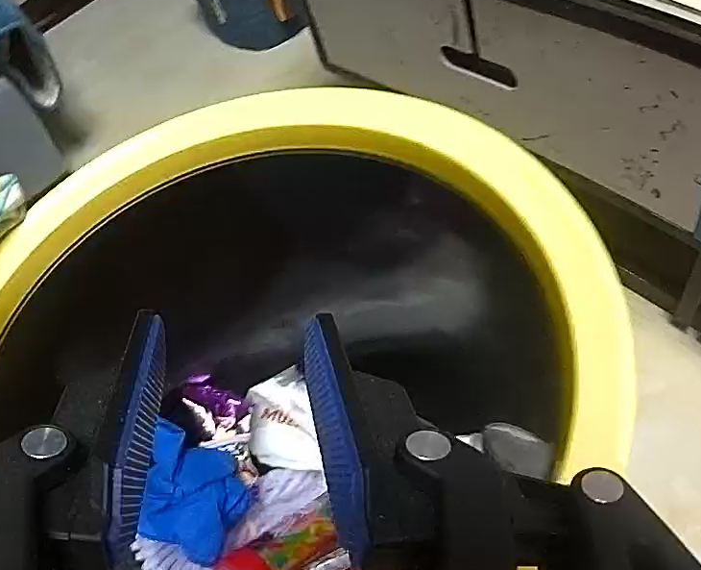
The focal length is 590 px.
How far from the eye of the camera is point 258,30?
1.203 metres

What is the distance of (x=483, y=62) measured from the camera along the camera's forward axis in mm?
609

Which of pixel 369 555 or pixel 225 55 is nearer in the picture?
pixel 369 555

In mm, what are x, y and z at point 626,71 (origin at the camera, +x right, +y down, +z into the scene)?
(258, -177, 467)

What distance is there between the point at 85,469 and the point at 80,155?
1.257 m

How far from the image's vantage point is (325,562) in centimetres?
32.2

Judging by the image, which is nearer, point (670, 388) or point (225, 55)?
point (670, 388)

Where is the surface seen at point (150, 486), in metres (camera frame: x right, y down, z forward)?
(-0.107, 0.118, 0.307)

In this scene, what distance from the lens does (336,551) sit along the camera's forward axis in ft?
1.072

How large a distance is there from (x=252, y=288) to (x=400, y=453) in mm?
259

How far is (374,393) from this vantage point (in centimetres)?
10.0

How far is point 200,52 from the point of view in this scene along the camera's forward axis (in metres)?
1.301

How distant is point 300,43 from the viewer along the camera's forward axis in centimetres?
121.9

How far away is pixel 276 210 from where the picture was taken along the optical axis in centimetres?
29.1

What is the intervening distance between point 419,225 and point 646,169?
0.398 metres

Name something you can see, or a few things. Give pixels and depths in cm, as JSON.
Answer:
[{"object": "bin", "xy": [576, 248], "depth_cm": 18.4}]

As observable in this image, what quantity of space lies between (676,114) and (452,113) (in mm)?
351
